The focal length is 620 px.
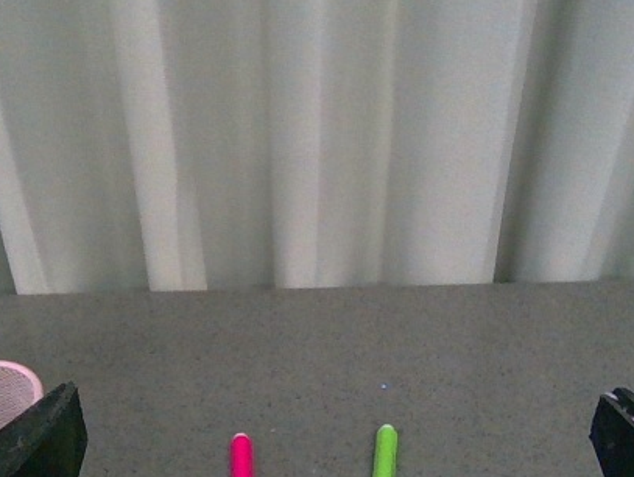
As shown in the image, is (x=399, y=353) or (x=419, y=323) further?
(x=419, y=323)

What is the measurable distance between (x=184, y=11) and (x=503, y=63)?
287 millimetres

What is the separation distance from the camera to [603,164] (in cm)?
62.7

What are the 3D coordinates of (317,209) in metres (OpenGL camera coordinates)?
(-0.001, 0.028, -0.624)

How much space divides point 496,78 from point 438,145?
8.2cm

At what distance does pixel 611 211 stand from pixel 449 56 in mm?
250

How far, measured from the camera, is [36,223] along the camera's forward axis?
23.93 inches

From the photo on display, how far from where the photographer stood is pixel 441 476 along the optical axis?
0.447 metres

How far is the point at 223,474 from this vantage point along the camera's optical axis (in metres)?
0.440

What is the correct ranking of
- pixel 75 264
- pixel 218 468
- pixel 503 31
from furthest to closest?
pixel 75 264
pixel 503 31
pixel 218 468

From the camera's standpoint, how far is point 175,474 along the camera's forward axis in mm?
438

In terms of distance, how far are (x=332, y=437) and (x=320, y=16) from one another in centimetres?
34.8

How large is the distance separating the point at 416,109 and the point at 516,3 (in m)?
0.126

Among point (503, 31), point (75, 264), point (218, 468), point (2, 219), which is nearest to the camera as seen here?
point (218, 468)

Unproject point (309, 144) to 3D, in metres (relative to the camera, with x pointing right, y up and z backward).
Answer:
(-0.008, 0.089, -0.595)

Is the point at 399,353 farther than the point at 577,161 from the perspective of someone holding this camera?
No

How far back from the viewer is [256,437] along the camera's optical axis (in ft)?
1.556

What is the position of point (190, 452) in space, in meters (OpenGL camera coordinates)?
(-0.096, -0.163, -0.459)

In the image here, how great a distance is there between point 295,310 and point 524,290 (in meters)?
0.250

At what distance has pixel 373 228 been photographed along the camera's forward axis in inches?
27.39

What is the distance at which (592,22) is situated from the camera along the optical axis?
0.584 meters

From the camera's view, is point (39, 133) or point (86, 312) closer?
point (39, 133)

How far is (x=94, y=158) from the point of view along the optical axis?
63.7 cm
